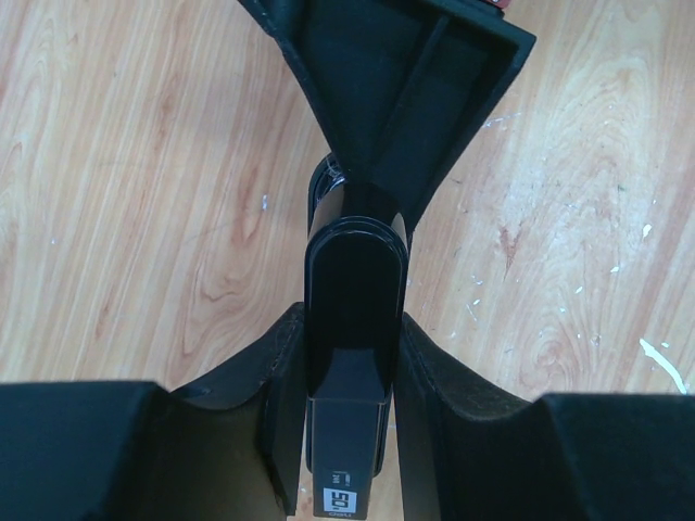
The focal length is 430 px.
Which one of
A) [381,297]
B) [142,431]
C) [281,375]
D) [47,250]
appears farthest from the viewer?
[47,250]

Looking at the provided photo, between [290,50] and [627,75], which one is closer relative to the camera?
[290,50]

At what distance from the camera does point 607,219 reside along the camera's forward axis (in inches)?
8.97

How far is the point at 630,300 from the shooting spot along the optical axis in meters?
0.224

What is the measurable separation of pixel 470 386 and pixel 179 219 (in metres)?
0.249

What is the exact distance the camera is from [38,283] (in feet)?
0.991

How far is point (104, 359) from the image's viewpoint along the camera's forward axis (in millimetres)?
288

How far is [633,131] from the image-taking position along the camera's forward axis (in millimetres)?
227

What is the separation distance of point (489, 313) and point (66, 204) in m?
0.297

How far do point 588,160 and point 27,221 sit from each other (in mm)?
376

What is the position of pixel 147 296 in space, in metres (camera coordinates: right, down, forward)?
(-0.139, 0.022, 0.283)

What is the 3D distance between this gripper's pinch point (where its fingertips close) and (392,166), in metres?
0.053

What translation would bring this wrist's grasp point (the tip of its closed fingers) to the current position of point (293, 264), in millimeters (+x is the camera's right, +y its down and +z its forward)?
(-37, -19, 114)

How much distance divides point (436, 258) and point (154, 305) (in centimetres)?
18.7

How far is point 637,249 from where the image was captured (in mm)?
224

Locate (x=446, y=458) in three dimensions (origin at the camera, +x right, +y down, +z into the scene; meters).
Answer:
(0.012, 0.026, 0.056)

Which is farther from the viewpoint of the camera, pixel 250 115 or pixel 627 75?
pixel 250 115

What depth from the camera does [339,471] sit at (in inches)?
6.14

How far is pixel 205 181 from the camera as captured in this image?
27.9 centimetres

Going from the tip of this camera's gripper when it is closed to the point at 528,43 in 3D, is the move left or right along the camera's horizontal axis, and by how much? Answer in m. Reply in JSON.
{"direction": "right", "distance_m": 0.045}

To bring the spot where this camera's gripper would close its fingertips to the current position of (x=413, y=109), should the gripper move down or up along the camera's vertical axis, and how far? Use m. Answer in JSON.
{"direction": "up", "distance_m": 0.065}

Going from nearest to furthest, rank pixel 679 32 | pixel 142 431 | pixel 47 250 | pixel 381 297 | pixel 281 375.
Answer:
pixel 142 431, pixel 281 375, pixel 381 297, pixel 679 32, pixel 47 250

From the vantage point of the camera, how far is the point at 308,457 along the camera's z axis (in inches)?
6.23

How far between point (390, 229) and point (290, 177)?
175mm

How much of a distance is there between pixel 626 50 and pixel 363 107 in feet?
0.630

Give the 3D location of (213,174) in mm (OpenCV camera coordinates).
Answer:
(-93, -59, 278)

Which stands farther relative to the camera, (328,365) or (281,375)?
(328,365)
